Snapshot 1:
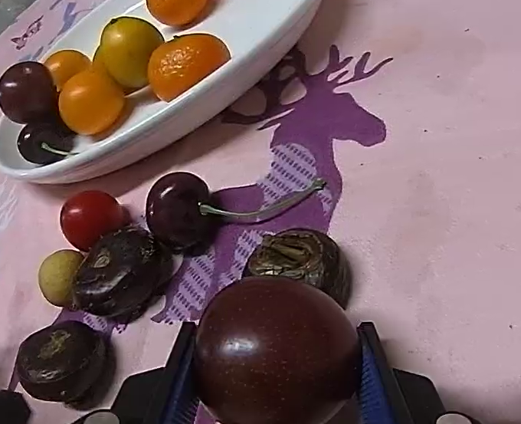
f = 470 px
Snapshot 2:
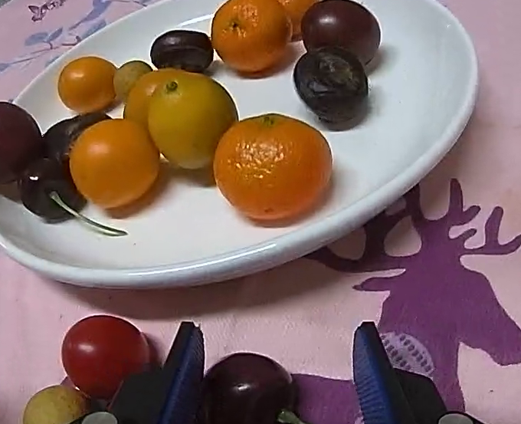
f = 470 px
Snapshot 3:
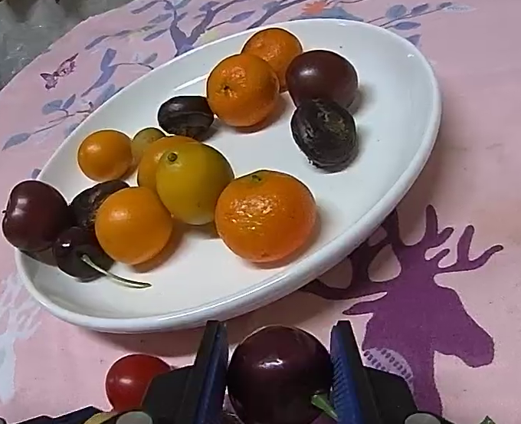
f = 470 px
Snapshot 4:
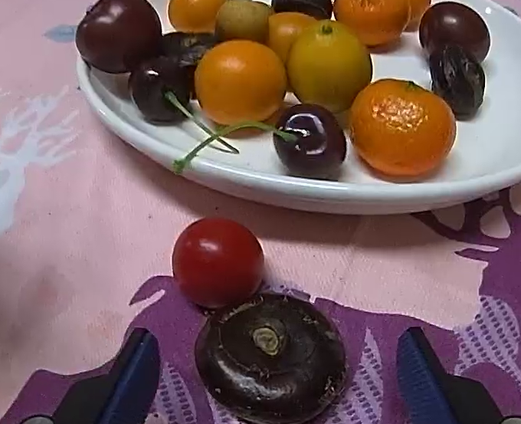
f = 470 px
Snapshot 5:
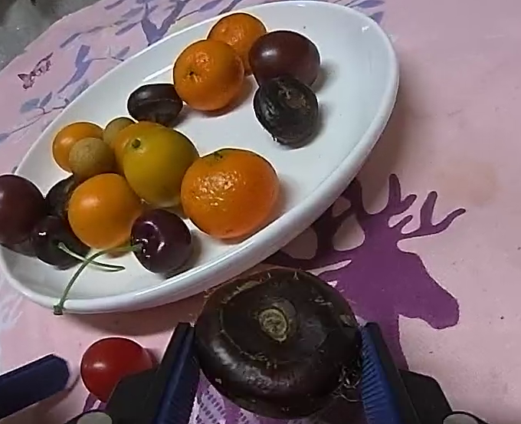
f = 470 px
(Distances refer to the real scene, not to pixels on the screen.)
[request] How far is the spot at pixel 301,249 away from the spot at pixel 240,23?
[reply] Around 176mm.
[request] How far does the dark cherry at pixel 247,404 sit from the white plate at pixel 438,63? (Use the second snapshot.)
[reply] Around 172mm.
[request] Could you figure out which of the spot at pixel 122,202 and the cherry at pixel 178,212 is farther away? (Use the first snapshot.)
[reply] The spot at pixel 122,202.
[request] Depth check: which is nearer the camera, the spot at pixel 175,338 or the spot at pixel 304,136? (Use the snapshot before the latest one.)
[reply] The spot at pixel 175,338.
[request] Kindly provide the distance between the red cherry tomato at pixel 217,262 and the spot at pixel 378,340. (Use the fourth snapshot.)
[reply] Around 57mm.
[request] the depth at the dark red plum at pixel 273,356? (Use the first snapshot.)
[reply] Around 97mm.
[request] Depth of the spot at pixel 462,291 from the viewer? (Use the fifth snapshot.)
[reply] Around 159mm.
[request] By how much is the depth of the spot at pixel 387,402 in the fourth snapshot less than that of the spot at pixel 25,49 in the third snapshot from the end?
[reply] 1011mm.
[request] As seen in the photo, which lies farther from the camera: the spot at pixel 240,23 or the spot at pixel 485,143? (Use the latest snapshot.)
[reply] The spot at pixel 240,23.
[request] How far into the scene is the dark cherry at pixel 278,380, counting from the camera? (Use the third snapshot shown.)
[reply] Around 111mm.
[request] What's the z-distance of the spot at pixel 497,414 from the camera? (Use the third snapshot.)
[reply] Around 132mm.
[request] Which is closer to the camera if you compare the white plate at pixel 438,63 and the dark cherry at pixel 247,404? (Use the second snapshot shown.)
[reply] The dark cherry.
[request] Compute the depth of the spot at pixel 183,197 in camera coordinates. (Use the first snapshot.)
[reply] Around 178mm.
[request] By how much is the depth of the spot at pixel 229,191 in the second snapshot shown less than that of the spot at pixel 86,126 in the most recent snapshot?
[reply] 129mm.
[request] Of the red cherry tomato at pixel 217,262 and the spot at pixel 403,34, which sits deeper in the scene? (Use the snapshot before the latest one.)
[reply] The spot at pixel 403,34.
